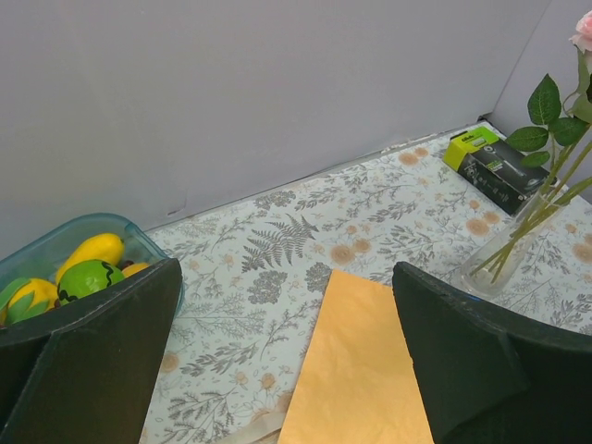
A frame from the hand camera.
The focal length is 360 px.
- Quick one: depth of the surface at <294, 55>?
- 21.4 inches
- I'm trying to tell which is farther from the camera, the surface at <404, 204> or the surface at <58, 354>.
- The surface at <404, 204>
- What is the distance between the camera and the surface at <67, 220>?
- 22.7 inches
- I'm wondering how far the surface at <58, 354> is from the surface at <195, 191>.
- 23.5 inches
- Any idea how far the surface at <557, 51> is from the surface at <404, 204>?
- 17.0 inches
